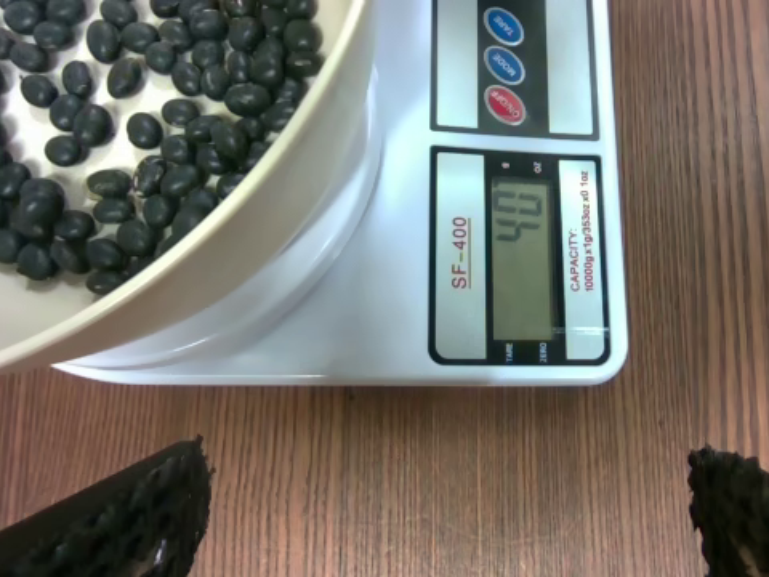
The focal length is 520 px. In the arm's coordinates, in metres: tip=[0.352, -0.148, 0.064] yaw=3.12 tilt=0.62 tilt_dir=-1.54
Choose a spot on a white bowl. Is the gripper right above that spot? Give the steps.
White bowl: pixel (24, 322)
Going straight down, the gripper lands at: (467, 430)
Gap right in the picture ~ -0.110 m
Gap up in the picture ~ 0.030 m
Picture right, in the arm's axes = (cos(yaw), sin(yaw)) = (cos(3.12), sin(3.12)) = (-1.000, 0.022)
Picture up, in the arm's axes = (-sin(yaw), cos(yaw)) = (-0.022, -1.000)
Move = gap right * picture right + gap up * picture up = -0.110 * (-1.000, 0.022) + 0.030 * (-0.022, -1.000) = (0.109, -0.032) m
New position = tip + move = (0.352, -0.148) + (0.109, -0.032) = (0.461, -0.180) m
Length of the move = sqrt(0.109**2 + (-0.032)**2) = 0.114 m
Lined up (within 0.02 m)? 0.114 >= 0.02, so no
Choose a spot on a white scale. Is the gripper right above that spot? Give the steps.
White scale: pixel (446, 282)
Going straight down, the gripper lands at: (467, 430)
Gap right in the picture ~ -0.006 m
Gap up in the picture ~ 0.045 m
Picture right, in the arm's axes = (cos(yaw), sin(yaw)) = (cos(3.12), sin(3.12)) = (-1.000, 0.022)
Picture up, in the arm's axes = (-sin(yaw), cos(yaw)) = (-0.022, -1.000)
Move = gap right * picture right + gap up * picture up = -0.006 * (-1.000, 0.022) + 0.045 * (-0.022, -1.000) = (0.005, -0.045) m
New position = tip + move = (0.352, -0.148) + (0.005, -0.045) = (0.357, -0.193) m
Length of the move = sqrt(0.005**2 + (-0.045)**2) = 0.045 m
Lined up (within 0.02 m)? 0.045 >= 0.02, so no
